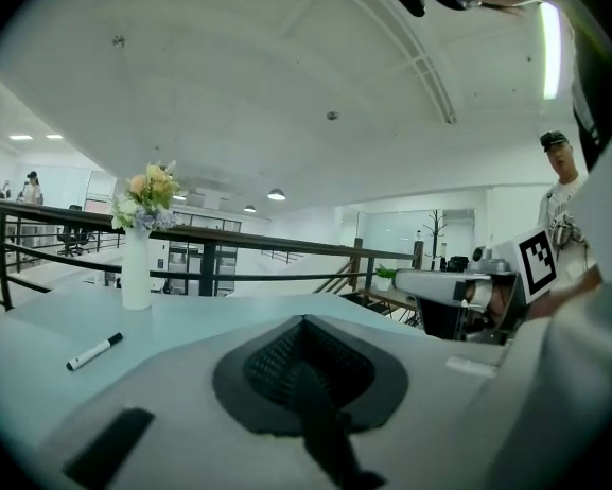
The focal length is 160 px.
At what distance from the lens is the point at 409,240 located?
414.0 cm

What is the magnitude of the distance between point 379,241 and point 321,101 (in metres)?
4.09

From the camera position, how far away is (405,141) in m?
2.60

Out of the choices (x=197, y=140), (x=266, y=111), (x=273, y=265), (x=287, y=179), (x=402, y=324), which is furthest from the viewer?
(x=273, y=265)

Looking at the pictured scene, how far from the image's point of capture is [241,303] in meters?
0.57

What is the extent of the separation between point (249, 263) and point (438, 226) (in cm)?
674.0

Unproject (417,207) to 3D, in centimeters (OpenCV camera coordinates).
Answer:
(320.7, -105.5, 401.5)

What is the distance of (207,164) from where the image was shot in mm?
4128

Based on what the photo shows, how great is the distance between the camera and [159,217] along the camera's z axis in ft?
1.15

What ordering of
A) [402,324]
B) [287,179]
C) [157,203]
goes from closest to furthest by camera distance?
[157,203] → [402,324] → [287,179]

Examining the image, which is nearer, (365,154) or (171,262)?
(365,154)

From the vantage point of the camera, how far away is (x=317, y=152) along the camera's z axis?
145.51 inches

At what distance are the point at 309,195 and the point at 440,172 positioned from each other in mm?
3354

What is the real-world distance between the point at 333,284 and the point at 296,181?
351.2 centimetres

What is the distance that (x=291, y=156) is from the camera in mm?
3896

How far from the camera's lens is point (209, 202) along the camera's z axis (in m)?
5.28

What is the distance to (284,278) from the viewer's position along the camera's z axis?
999mm

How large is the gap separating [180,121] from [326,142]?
3402 millimetres

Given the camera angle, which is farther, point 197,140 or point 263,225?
point 263,225

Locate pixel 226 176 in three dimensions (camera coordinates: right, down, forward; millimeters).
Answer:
(-2736, -2354, 4860)

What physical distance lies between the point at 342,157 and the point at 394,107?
179.3 cm

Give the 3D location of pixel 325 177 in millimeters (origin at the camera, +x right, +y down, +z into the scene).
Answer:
(533, -1848, 4155)
